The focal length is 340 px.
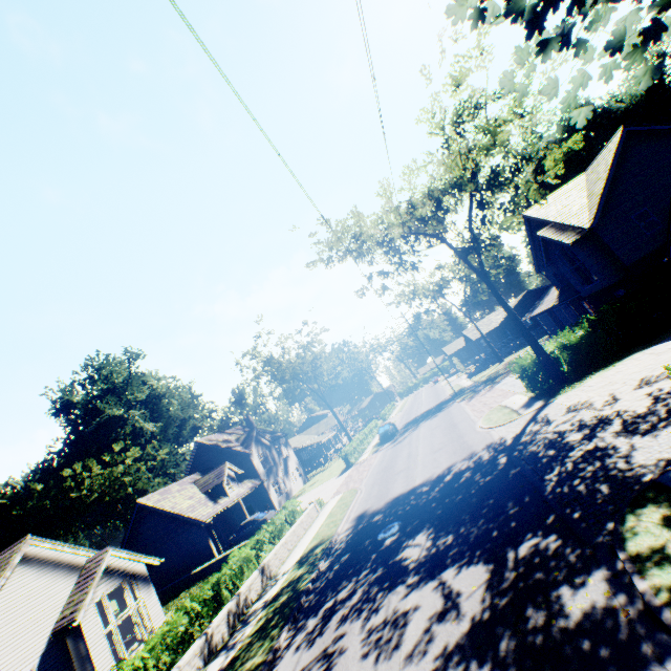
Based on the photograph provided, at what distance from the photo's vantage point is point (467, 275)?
52031mm

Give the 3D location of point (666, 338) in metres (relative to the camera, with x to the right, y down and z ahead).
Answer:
(15.79, 0.13, 16.02)

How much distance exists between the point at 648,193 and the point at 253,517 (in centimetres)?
3741

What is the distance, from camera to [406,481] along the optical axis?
1839cm

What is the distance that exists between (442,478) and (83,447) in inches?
2243

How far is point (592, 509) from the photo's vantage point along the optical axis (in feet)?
25.1

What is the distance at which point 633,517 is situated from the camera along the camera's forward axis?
6625 mm

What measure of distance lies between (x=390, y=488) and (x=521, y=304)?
44.2 meters

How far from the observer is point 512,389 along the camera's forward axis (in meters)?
25.3

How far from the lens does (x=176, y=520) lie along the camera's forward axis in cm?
2825

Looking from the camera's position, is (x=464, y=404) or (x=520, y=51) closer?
(x=520, y=51)

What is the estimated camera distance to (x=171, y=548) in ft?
92.3

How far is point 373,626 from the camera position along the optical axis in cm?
826

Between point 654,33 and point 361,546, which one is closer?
point 654,33

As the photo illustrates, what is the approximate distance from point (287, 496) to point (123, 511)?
2740cm

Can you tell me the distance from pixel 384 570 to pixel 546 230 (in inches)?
1007

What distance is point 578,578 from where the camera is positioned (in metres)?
6.15

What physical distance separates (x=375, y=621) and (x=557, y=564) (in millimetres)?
4601

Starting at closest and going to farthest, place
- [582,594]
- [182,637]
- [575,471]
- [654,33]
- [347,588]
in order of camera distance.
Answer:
[654,33] → [582,594] → [575,471] → [347,588] → [182,637]

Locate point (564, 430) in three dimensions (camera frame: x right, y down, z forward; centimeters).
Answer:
(859, 356, 1259)

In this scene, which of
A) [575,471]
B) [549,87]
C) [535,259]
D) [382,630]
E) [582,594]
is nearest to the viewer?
[549,87]

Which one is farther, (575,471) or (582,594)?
(575,471)

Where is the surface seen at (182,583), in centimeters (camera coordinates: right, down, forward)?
(-1151, 1871, 2531)
